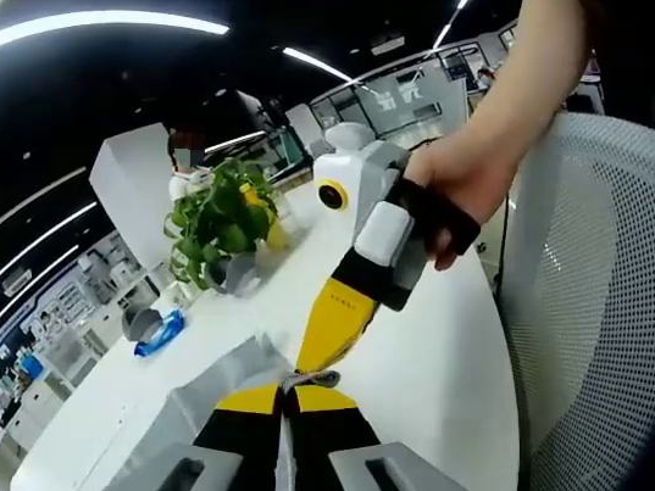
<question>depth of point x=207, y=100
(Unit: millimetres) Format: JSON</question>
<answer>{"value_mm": 3495}</answer>
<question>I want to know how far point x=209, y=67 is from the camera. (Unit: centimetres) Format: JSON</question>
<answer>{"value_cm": 269}</answer>
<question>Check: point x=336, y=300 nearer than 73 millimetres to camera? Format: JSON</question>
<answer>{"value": false}</answer>
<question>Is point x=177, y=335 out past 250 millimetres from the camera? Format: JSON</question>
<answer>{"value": true}</answer>
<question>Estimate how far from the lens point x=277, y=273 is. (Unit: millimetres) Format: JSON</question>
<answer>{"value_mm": 589}</answer>
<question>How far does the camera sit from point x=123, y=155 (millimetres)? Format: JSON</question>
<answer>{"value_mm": 2491}</answer>
